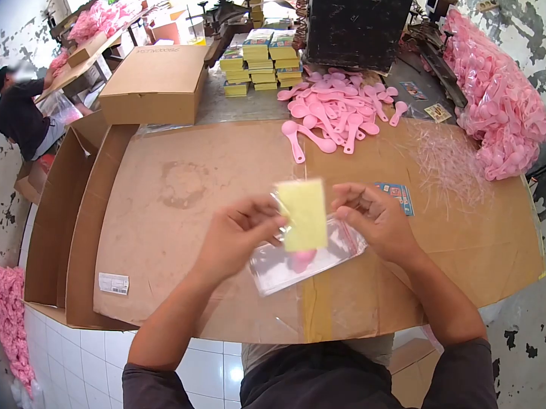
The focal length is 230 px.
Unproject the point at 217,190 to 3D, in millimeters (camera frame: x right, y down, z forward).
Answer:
(-107, -27, 438)

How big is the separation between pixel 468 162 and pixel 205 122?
0.669 meters

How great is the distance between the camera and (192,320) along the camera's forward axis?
30.0 cm

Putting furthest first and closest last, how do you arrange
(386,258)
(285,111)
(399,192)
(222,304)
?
(285,111) > (399,192) > (222,304) > (386,258)

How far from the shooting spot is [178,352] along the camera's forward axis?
0.292 metres

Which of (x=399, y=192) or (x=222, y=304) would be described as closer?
(x=222, y=304)

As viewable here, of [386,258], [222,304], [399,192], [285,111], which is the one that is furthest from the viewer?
[285,111]

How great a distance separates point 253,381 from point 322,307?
27.1cm

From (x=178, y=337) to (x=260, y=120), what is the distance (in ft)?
1.542

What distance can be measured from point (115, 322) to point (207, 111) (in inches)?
21.61

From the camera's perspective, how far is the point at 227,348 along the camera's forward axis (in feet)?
3.478

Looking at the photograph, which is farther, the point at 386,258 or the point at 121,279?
the point at 121,279

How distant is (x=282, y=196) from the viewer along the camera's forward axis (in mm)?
296

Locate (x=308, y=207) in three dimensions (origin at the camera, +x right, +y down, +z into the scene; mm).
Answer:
(45, 4, 292)

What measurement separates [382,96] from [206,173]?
1.566 ft

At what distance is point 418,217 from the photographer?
391 millimetres

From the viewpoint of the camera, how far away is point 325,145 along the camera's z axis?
46.1 centimetres

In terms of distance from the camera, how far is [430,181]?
1.365 feet

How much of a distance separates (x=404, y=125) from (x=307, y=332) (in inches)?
20.23

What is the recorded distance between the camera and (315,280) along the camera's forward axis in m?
0.364

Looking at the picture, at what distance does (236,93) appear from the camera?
1.834ft

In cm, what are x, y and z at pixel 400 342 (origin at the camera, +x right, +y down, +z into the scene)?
(60.5, 67.3, 85.1)

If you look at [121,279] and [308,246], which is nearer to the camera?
[308,246]
